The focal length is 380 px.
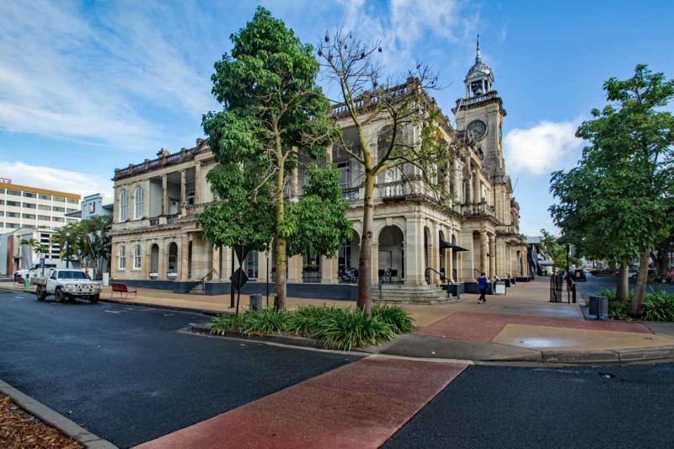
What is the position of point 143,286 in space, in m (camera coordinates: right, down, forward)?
(-16.04, 5.17, 31.84)

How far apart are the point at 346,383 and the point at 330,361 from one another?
1581mm

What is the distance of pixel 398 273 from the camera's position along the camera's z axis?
22.8 metres

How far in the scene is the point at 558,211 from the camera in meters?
13.4

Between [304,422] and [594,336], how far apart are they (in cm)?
833

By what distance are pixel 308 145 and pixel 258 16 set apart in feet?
13.8

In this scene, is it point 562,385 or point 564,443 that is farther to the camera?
point 562,385

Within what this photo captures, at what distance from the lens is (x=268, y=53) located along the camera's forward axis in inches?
473

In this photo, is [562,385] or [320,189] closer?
[562,385]

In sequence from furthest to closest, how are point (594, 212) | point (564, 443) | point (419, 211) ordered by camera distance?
point (419, 211) → point (594, 212) → point (564, 443)

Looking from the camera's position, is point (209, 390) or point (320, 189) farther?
point (320, 189)

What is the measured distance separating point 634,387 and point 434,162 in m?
6.44

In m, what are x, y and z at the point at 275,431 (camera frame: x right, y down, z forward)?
(-0.70, 2.35, 4.35)

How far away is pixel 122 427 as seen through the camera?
454 centimetres

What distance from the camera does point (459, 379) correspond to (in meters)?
6.47

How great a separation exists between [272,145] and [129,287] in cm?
2587

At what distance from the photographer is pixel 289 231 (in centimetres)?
1098

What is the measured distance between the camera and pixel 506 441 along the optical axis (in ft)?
13.6

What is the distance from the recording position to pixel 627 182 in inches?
460

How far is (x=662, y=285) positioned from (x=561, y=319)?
3176 centimetres

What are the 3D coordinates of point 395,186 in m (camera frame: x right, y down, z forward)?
(3.05, -1.98, 20.02)

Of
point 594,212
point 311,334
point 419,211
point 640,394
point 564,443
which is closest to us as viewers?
point 564,443

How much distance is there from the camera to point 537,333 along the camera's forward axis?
1012cm
